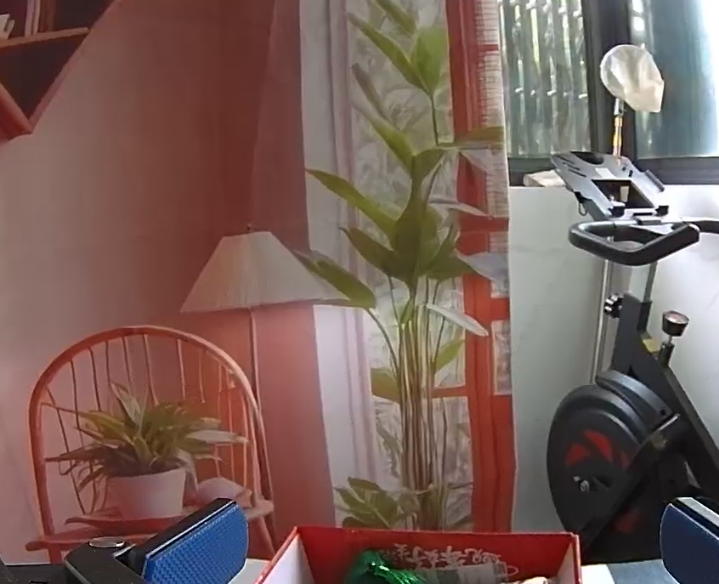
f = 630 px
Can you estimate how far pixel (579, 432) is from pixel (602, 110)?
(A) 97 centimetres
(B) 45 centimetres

A

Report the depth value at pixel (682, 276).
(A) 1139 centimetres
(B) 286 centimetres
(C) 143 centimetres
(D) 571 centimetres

C

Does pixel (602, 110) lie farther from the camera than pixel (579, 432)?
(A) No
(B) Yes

B

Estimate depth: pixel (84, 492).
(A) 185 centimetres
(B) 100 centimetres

B

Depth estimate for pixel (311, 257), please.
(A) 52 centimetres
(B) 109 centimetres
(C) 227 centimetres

B

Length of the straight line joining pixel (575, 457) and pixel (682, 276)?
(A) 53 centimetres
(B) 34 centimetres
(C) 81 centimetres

A

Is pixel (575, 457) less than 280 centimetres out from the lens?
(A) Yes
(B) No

A

